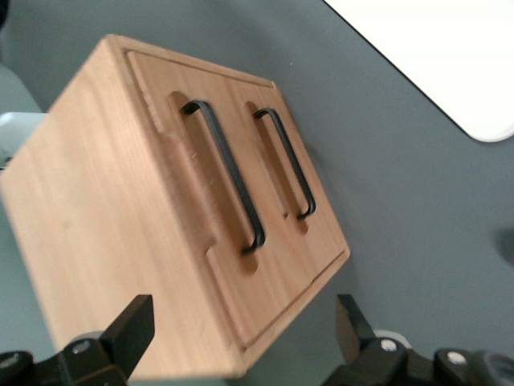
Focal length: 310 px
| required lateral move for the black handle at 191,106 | Left |
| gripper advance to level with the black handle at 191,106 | 7.3 in |
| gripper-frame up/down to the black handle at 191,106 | Up 4.8 in |
